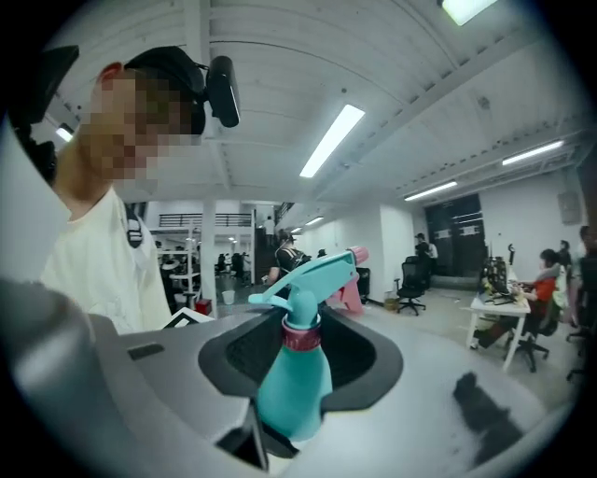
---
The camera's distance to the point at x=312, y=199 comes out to 11 feet.
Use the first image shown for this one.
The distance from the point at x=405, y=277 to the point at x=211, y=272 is 14 feet.
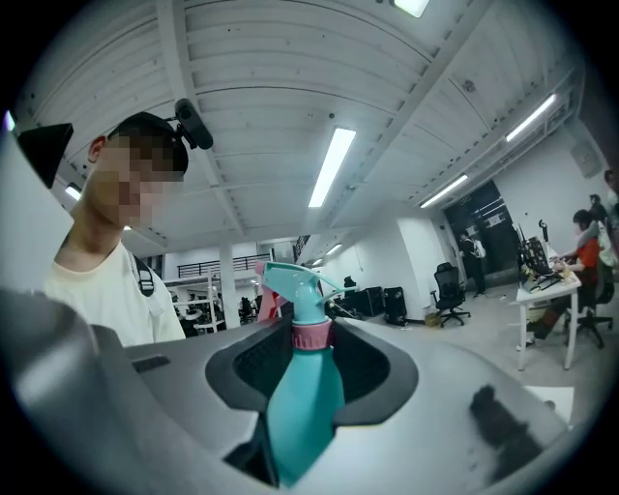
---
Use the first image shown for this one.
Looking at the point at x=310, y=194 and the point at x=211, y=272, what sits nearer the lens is the point at x=211, y=272.
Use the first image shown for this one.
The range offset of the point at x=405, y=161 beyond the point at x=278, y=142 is 1 foot.
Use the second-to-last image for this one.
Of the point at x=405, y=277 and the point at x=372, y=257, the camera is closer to the point at x=405, y=277.
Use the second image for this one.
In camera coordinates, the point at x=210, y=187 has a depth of 5 feet.
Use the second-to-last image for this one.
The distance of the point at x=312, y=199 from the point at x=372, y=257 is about 7 feet.
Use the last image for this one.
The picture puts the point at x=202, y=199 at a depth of 6 feet.
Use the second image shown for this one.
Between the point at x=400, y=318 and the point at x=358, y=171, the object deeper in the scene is the point at x=400, y=318.
